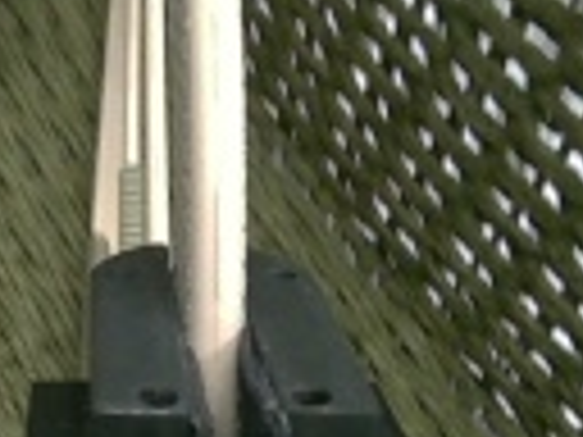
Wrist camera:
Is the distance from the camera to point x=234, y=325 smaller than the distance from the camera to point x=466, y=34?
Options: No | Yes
Yes
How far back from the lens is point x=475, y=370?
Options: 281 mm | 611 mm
281 mm
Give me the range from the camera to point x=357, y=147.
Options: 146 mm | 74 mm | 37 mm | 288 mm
288 mm
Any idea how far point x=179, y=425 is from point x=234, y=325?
16 mm.
